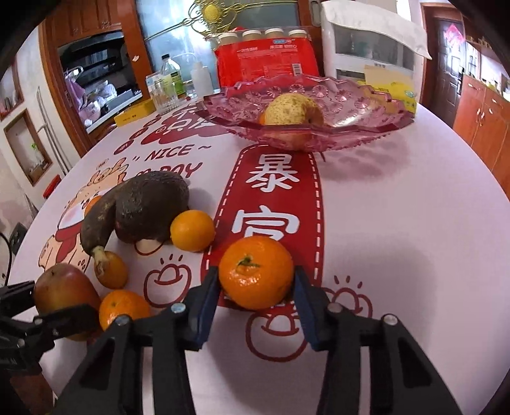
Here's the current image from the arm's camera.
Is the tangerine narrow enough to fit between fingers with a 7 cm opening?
yes

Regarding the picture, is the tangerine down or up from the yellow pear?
down

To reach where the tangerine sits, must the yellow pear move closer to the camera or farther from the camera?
closer

